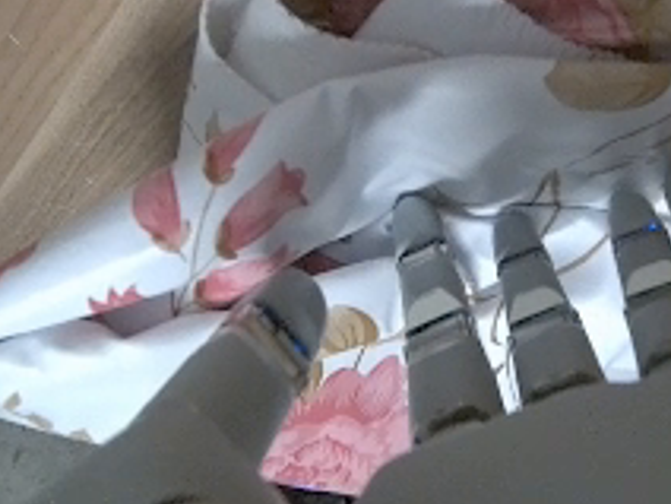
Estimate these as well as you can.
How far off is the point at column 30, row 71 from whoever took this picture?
30.3cm
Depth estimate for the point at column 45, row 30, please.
27.6cm
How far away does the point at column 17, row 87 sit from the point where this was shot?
31.7cm
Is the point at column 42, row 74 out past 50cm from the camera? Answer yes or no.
no
